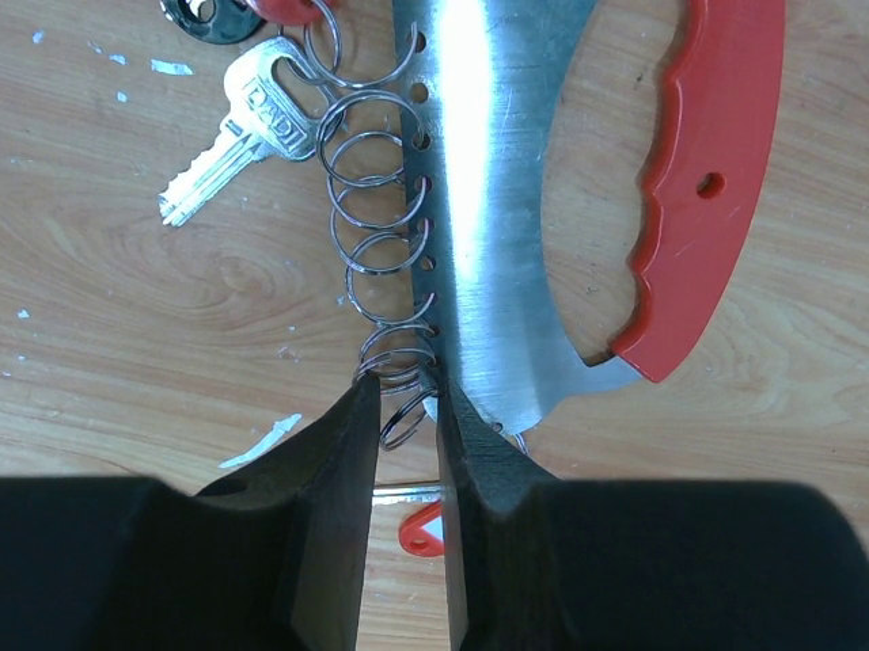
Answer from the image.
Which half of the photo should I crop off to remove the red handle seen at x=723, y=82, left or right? Right
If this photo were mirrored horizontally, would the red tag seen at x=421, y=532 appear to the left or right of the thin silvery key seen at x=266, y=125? Left
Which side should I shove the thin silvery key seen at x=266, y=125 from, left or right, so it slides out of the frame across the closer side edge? Right
